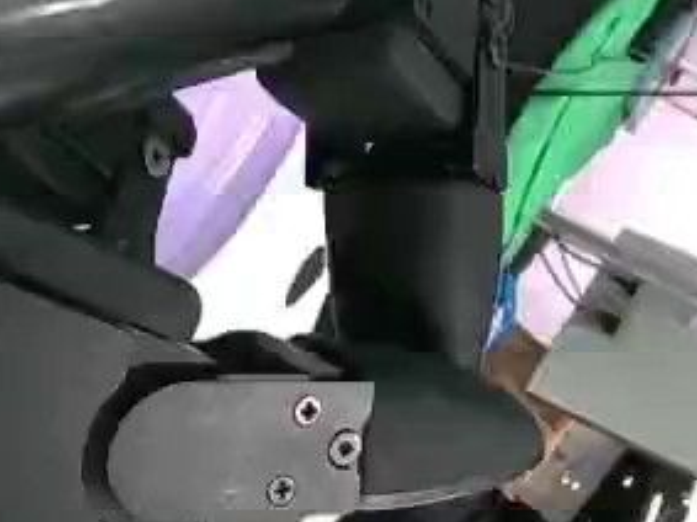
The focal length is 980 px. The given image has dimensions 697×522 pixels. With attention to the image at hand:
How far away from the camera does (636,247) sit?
1.621m

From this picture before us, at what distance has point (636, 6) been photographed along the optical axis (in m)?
0.941

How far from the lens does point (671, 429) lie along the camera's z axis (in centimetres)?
136.8

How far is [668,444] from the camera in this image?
1345 millimetres

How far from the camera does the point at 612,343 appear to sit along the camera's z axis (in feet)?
4.869

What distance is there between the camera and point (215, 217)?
0.471m

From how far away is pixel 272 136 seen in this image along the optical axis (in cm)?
47.9

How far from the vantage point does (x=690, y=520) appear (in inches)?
222.94
